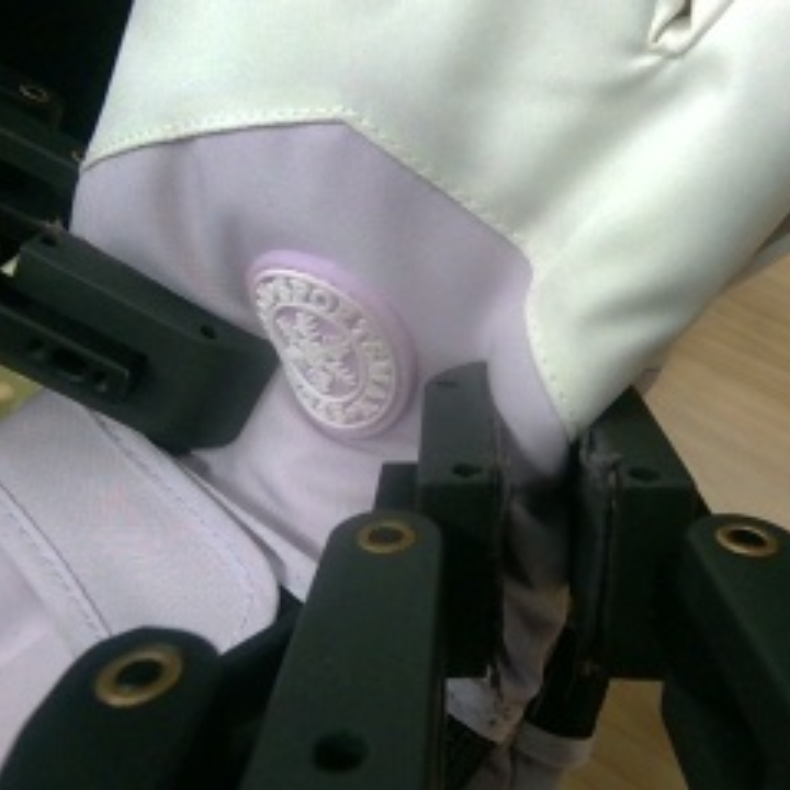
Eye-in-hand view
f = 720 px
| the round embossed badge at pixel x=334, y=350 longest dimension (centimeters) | 2.5 |
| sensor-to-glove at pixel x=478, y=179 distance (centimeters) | 8.2 |
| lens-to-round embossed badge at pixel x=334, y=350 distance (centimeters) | 9.3 |
